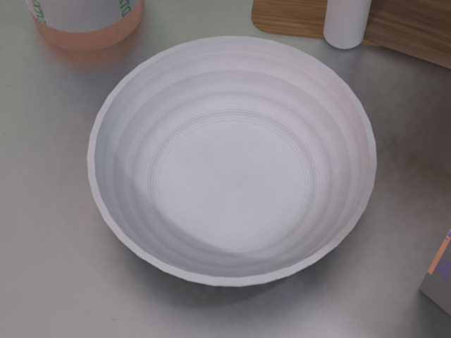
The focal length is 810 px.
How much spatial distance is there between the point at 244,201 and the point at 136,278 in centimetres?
5.9

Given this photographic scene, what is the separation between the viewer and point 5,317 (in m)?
0.346

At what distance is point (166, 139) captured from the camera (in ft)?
1.251

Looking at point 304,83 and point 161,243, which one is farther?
point 304,83

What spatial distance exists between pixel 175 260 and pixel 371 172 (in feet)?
0.295

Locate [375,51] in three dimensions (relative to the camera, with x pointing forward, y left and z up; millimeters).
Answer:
(413, -77, 60)

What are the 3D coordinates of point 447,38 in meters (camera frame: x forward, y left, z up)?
(0.408, -0.111, 0.066)

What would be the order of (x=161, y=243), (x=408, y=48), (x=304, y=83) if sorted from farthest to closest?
1. (x=408, y=48)
2. (x=304, y=83)
3. (x=161, y=243)

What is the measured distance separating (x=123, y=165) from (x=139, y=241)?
4.2 centimetres

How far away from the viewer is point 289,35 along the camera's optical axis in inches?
16.49

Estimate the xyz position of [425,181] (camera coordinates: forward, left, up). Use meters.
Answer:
(0.376, -0.092, -0.006)

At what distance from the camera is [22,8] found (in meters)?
0.431

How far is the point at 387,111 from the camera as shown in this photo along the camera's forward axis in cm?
39.5

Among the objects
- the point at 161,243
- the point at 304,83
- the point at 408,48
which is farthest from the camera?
the point at 408,48

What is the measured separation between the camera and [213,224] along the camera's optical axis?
0.362 metres

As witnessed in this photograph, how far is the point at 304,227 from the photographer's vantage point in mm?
356

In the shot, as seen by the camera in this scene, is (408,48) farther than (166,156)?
Yes

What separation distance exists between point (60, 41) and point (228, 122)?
3.85 inches

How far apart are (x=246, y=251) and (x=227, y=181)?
3.7cm

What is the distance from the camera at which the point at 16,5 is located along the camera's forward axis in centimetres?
43.1

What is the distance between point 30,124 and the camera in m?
0.394

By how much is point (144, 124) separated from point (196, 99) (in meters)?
0.029
